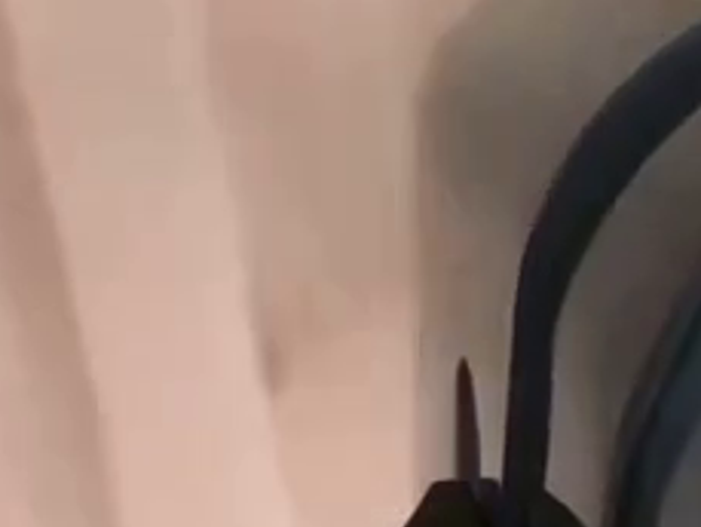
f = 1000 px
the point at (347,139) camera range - 261 mm
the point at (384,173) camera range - 265 mm
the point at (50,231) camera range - 257 mm
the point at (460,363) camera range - 286 mm
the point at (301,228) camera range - 267 mm
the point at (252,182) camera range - 261 mm
